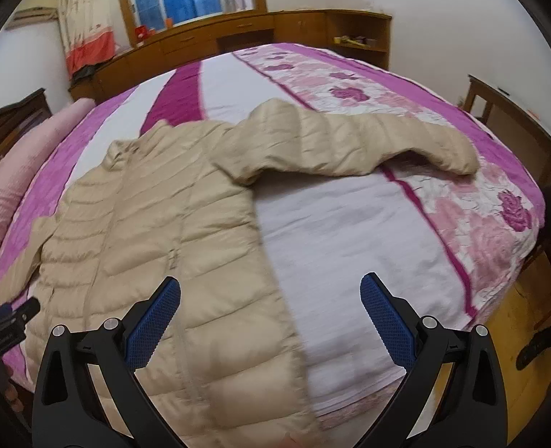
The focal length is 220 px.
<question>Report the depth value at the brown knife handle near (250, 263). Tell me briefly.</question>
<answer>There isn't a brown knife handle in this view.</answer>
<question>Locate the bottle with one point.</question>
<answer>I can't answer that: there isn't a bottle in the photo.</answer>
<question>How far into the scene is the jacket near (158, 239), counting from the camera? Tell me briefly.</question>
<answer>The distance between the lens and the jacket near (158, 239) is 22.1 centimetres.</answer>
